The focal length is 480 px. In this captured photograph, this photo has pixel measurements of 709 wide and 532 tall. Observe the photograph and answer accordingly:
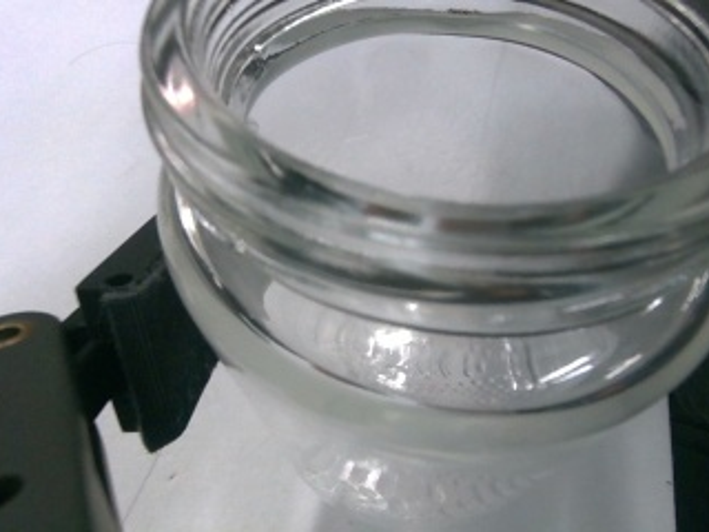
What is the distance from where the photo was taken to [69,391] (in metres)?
0.06

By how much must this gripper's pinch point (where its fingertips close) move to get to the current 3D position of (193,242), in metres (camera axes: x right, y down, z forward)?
(-0.041, 0.001, -0.022)

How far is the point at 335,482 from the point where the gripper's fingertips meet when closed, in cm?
11.3

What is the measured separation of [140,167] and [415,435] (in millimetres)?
245

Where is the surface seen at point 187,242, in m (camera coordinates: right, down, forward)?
(-0.028, -0.004, 0.085)

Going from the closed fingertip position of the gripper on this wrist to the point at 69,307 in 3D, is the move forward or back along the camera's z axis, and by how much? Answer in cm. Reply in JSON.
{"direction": "forward", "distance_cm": 11.2}

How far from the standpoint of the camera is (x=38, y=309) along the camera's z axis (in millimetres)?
218

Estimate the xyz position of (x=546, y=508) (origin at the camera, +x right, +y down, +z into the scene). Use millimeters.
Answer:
(76, 96, 183)

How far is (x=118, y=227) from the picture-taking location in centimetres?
24.3

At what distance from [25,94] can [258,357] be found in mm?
300

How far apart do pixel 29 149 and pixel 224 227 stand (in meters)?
0.24

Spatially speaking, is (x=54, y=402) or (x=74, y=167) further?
(x=74, y=167)

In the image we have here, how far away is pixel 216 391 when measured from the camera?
0.662ft

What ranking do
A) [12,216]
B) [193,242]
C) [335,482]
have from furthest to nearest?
[12,216] → [335,482] → [193,242]

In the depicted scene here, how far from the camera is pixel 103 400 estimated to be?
80mm

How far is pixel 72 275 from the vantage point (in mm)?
228

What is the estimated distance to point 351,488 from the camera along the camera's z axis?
0.18 m

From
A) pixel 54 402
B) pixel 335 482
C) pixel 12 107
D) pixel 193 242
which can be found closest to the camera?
pixel 54 402

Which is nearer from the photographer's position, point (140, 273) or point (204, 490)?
point (140, 273)

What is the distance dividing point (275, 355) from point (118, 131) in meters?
0.25

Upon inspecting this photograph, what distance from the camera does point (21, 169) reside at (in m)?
0.26

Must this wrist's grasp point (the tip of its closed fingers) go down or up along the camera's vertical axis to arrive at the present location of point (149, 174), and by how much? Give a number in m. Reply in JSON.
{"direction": "up", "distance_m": 0.044}

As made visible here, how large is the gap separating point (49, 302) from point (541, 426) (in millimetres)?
221

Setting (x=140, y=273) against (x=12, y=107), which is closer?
(x=140, y=273)

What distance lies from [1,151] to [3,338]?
24.3 centimetres

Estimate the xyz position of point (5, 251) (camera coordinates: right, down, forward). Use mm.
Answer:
(-159, -7, 232)

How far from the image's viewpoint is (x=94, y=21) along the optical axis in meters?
0.33
